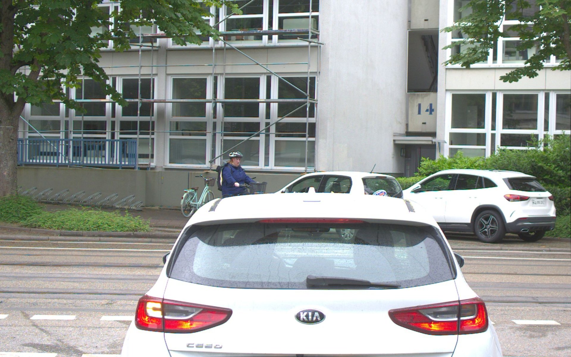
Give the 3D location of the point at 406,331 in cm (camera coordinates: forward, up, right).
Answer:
(433, -66, 52)

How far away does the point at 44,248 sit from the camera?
57.8 ft

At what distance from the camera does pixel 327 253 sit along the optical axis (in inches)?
168

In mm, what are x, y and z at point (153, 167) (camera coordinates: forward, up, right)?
(32516, 223, -4159)

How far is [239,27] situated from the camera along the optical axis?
1393 inches

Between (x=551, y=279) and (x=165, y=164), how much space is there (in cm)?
1939

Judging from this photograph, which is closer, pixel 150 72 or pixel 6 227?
pixel 6 227

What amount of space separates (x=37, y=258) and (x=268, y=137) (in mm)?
15920

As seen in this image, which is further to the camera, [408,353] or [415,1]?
[415,1]

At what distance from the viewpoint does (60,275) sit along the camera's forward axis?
13429 mm

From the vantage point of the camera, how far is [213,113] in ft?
114

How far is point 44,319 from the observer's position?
10268 millimetres

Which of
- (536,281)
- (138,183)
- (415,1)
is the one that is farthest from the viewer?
(415,1)

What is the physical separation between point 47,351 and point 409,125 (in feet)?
94.0

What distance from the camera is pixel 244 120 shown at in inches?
1233

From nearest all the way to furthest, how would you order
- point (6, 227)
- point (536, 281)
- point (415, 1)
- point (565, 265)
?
point (536, 281), point (565, 265), point (6, 227), point (415, 1)

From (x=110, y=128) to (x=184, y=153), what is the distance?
639 cm

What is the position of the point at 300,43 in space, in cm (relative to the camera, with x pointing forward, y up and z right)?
(3058, 392, 52)

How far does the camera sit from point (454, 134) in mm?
35770

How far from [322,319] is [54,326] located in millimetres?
6066

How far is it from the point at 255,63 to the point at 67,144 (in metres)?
6.47

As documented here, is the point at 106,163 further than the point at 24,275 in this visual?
Yes

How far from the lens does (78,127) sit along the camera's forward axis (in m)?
32.4
